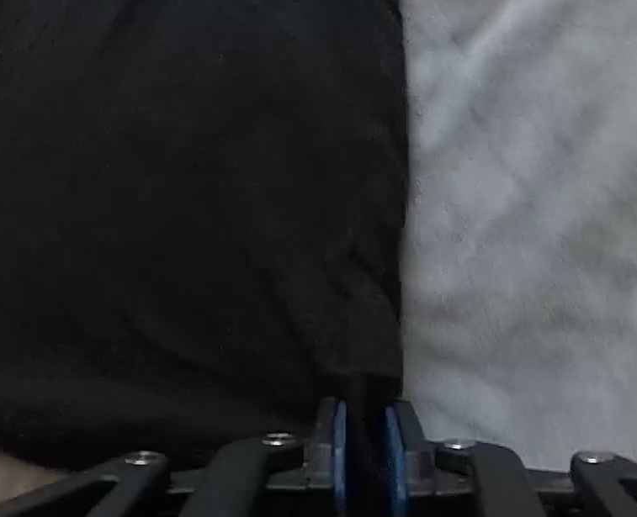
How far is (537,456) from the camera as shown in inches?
6.06

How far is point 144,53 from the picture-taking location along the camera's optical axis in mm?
264

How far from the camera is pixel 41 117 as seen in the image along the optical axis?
0.276 metres

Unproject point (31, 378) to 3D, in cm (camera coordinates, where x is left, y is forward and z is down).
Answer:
(9.9, 19.7, 4.1)

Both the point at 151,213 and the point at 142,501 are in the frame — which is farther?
the point at 151,213

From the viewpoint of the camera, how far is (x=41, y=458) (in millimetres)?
186

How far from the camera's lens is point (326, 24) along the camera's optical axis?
0.229 meters

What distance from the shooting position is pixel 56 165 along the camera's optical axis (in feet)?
0.844

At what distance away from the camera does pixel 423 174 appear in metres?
0.197

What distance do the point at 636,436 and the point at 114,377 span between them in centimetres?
15.4

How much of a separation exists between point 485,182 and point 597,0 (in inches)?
3.39

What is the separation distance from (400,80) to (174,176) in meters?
0.090

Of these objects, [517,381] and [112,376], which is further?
[112,376]

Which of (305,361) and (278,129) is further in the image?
(278,129)

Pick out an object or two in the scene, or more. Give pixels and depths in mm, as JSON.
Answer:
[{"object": "shirt", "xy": [169, 108], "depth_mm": 244}]

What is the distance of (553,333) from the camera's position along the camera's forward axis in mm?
165

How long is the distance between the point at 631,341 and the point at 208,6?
217 mm

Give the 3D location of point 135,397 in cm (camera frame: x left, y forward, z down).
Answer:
(5.6, 18.2, 4.2)
